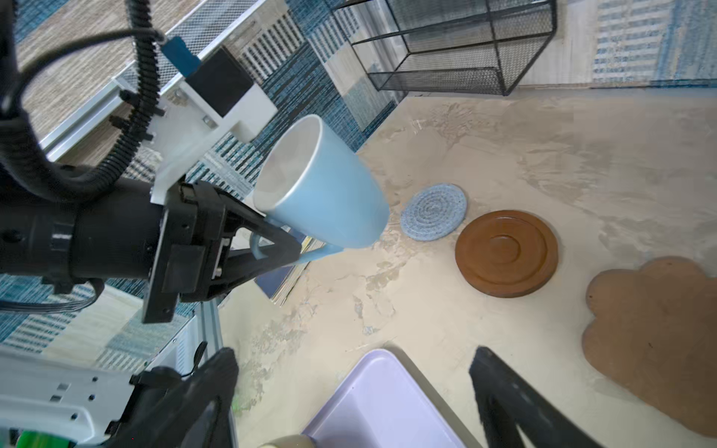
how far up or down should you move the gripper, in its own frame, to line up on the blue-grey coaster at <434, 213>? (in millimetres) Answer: Down by 84 millimetres
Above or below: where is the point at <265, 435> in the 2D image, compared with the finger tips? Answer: Below
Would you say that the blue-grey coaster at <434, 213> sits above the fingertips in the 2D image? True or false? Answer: True
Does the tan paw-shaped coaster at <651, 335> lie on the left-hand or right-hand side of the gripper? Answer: Right
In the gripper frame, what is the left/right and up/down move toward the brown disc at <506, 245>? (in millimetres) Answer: Right by 192 millimetres and down by 79 millimetres
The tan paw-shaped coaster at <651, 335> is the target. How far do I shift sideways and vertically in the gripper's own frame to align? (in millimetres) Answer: Right by 248 millimetres and down by 86 millimetres
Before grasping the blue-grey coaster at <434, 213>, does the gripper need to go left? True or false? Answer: False
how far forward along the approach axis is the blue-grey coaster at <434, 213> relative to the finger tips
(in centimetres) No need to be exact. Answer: 30 centimetres
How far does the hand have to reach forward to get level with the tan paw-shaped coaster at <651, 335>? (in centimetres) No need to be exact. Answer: 8 centimetres
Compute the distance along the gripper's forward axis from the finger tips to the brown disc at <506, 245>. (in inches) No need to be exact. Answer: 8 inches
